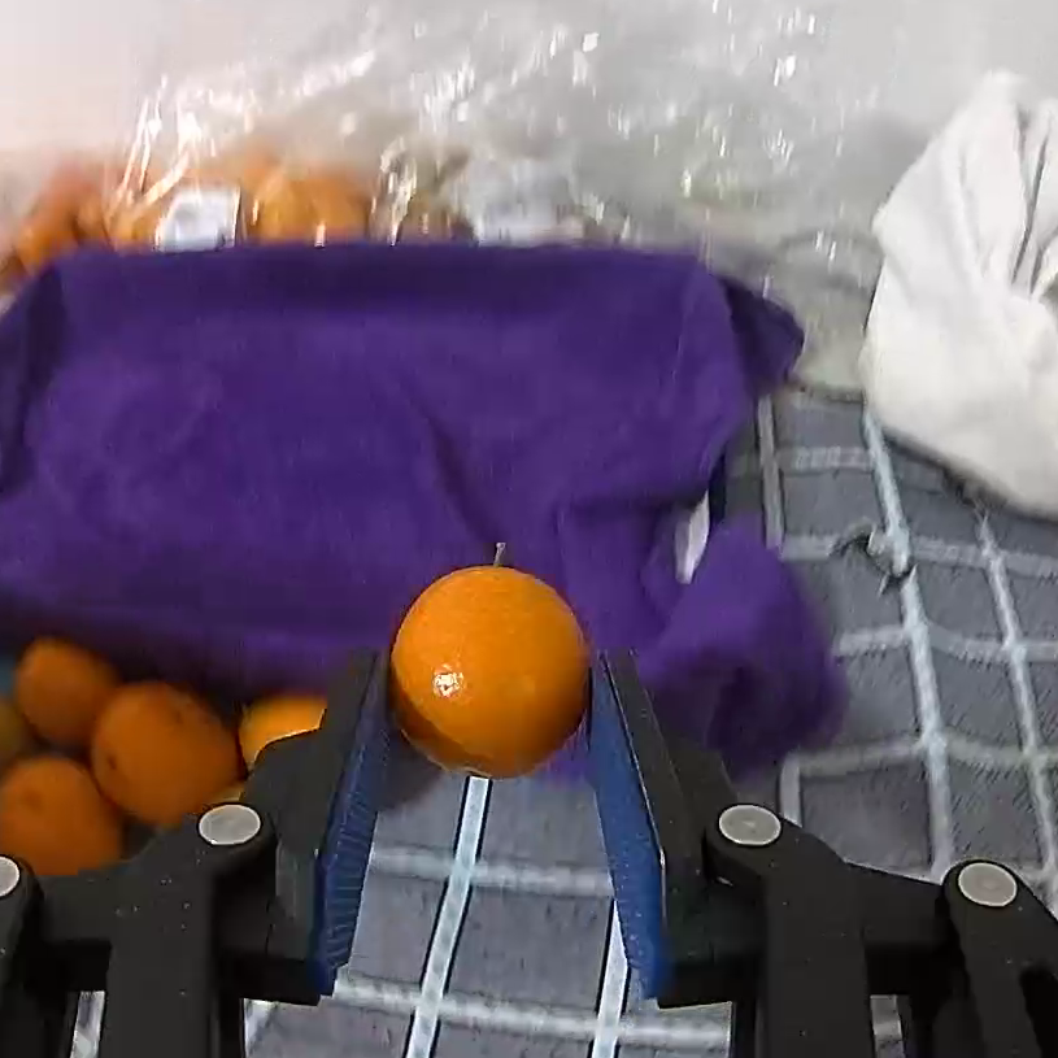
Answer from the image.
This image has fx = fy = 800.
quick one: does the smaller orange at (490, 673) move right or left to get to the white cloth at (1026, 316)?

right

Is the measured width of the smaller orange at (490, 673) above 3.9 centimetres? (Y/N)

N

For the smaller orange at (490, 673) to reach the white cloth at (1026, 316), which depth direction relative to the camera is needed: farther or closer?

farther

Up or down: where is the white cloth at (1026, 316) in the image relative to the smaller orange at (490, 673)?

up

